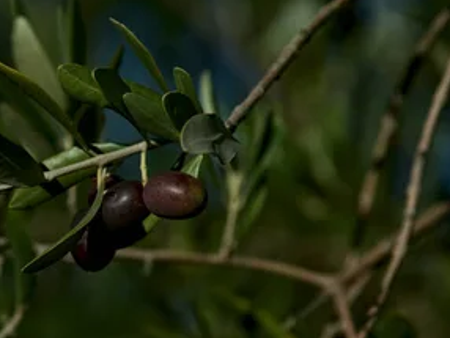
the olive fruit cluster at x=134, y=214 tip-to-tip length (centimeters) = 4.1
